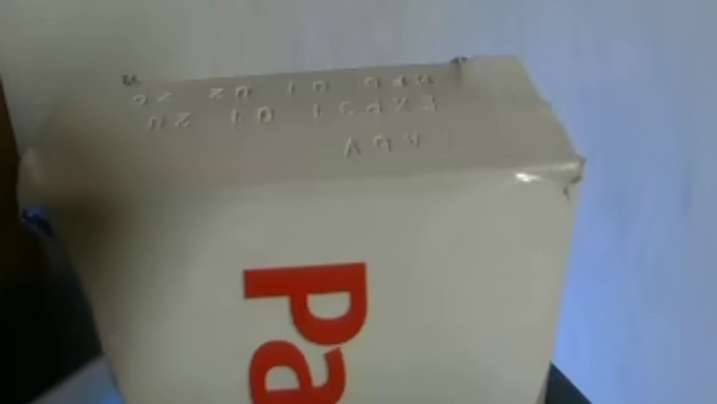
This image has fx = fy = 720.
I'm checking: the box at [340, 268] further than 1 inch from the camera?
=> Yes.
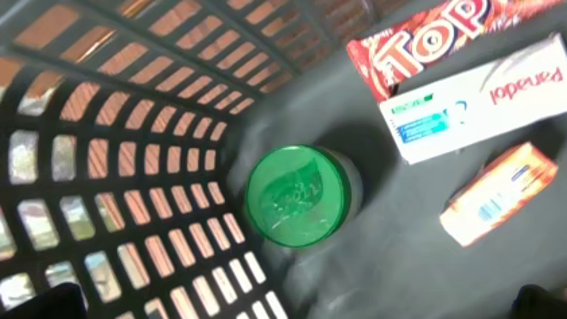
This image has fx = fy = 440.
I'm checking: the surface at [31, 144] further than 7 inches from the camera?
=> Yes.
